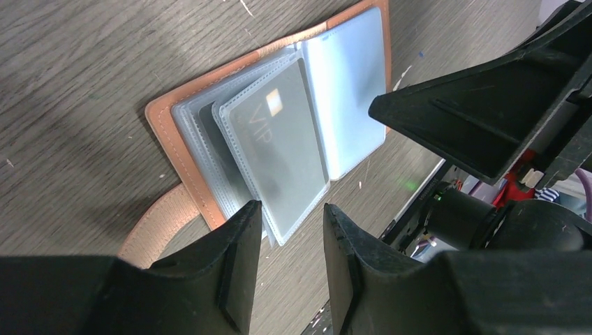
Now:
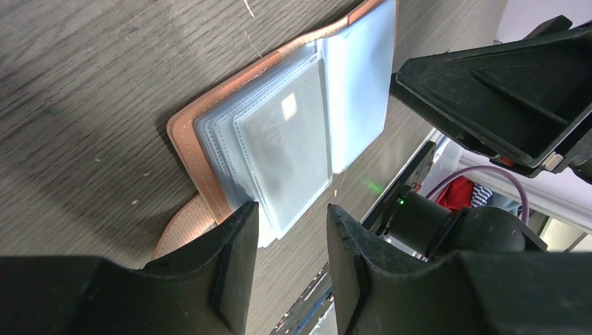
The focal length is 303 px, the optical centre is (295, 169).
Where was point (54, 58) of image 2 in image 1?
[95, 56]
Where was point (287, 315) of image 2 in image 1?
[322, 311]
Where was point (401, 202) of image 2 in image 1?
[439, 198]
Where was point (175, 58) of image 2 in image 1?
[187, 54]
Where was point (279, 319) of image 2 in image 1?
[314, 314]
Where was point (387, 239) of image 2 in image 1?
[428, 239]
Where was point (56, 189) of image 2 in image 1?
[100, 159]
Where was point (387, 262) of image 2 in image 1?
on the gripper
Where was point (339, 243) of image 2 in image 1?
on the gripper
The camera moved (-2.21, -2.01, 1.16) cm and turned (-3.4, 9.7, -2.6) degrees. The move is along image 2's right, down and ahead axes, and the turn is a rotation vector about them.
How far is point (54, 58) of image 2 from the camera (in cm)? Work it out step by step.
Same point in image 1: (95, 56)
Lens distortion: small
Corrected for the turn = (95, 56) rotated by (3.4, -9.7, 2.6) degrees = (11, 5)
Parallax in y = 5 - 58 = -53 px
Pixels from centre = 5 - 169 = -164 px
Depth = (focal length * move down - pixels from centre * move ahead) / parallax = (303 * (-2.01) - (-164) * 1.16) / (-53) = (-609.03 - (-190.24)) / (-53) = -418.79 / (-53) = 7.9 cm
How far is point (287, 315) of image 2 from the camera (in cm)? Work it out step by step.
Same point in image 1: (322, 311)
Lens distortion: small
Corrected for the turn = (322, 311) rotated by (3.4, -9.7, 2.6) degrees = (265, 290)
Parallax in y = 290 - 315 = -25 px
Pixels from centre = 290 - 169 = 121 px
Depth = (focal length * move down - pixels from centre * move ahead) / parallax = (303 * (-2.01) - 121 * 1.16) / (-25) = (-609.03 - 140.36) / (-25) = -749.39 / (-25) = 30.0 cm
